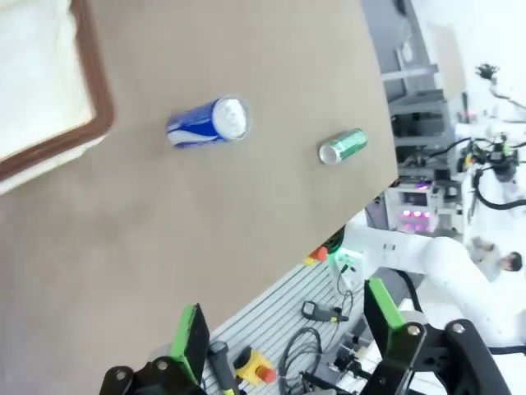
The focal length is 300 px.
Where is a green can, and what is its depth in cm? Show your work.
Location: (343, 146)
Endpoints: (336, 136), (348, 155)
Apparent span = √((348 − 336)² + (155 − 136)²) = 22 px
Actual span ≈ 4.8 cm
Depth = focal length × actual span ÷ apparent span = 300 × 4.8 ÷ 22 = 65.5 cm
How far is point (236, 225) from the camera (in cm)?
49.8
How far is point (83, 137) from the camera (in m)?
0.164
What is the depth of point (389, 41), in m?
2.790
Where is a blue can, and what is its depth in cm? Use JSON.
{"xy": [206, 123], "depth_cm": 32.0}
